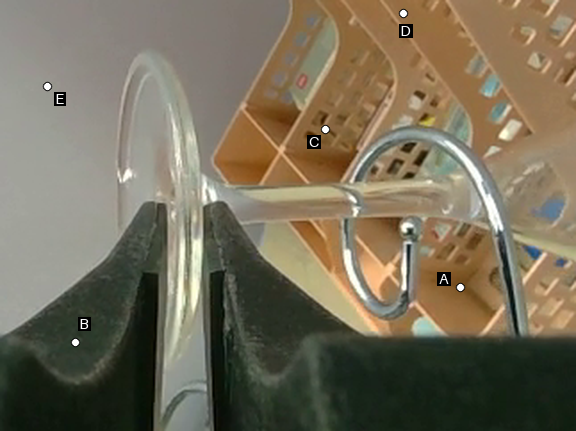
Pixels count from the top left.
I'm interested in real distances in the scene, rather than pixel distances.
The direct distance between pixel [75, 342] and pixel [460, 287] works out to 469 millimetres.
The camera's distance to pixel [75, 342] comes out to 77 millimetres.
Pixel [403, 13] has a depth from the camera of 371 millimetres.
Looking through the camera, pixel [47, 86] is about 618 millimetres away.
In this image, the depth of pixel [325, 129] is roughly 617 millimetres.
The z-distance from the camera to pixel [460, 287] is 522 millimetres.
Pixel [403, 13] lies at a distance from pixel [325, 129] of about 250 millimetres.
